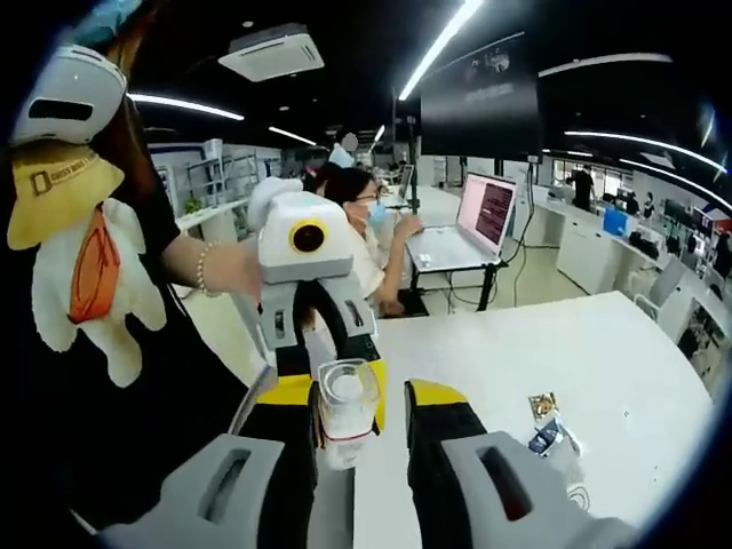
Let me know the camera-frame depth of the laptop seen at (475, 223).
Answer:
77 centimeters.
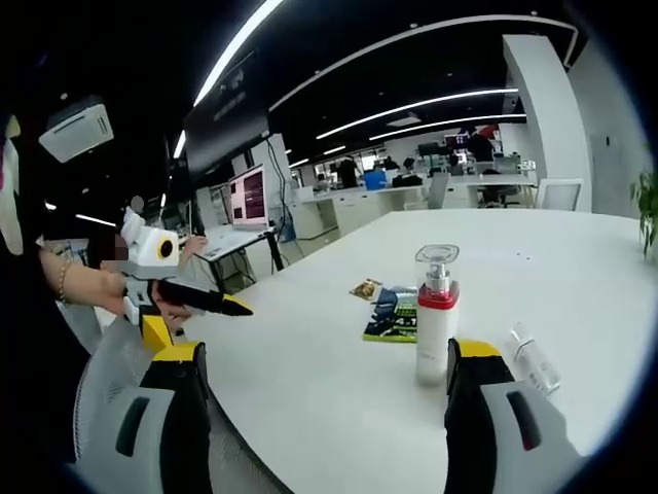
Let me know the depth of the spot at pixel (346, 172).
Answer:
490 centimeters.
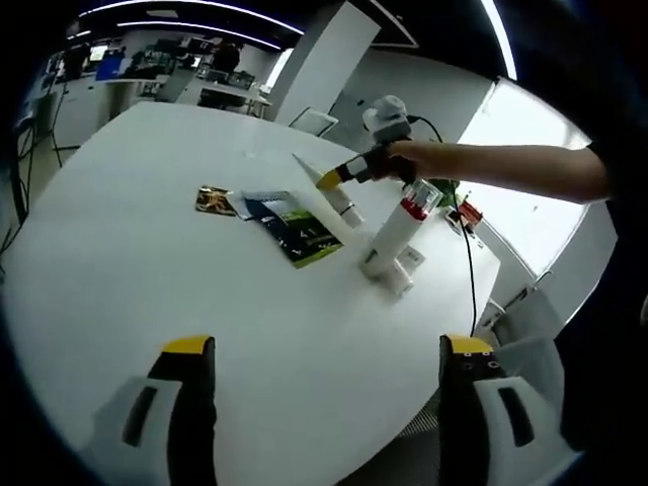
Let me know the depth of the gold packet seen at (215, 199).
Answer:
29 centimeters.
